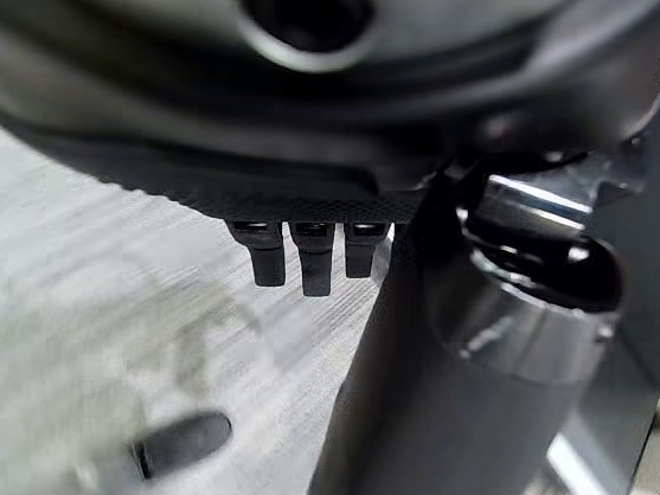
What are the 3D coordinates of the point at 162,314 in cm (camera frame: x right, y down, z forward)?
(-27.3, 11.2, 62.7)

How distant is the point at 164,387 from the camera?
23.76 inches

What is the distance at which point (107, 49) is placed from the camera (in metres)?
0.05

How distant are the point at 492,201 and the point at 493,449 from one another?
0.05 m

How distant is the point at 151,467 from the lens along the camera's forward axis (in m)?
0.57

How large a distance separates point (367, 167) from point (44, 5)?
46 millimetres

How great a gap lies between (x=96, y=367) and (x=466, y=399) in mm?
663

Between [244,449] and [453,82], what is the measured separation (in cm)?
69.3

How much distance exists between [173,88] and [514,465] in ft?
0.31

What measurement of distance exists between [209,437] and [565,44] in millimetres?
692

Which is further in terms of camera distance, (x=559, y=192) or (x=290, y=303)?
(x=290, y=303)

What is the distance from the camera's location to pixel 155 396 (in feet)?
1.96

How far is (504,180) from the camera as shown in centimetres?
6.2

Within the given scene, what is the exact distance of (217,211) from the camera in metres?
0.09

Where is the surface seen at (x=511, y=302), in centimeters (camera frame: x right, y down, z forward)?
(3.2, 1.0, 6.0)

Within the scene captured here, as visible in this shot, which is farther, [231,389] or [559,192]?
[231,389]

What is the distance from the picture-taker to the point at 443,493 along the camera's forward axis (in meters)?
0.08

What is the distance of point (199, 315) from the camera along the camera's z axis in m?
0.64

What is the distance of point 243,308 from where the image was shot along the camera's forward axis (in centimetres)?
66.4

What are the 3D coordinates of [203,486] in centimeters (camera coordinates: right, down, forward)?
(-20.1, 38.2, 58.7)
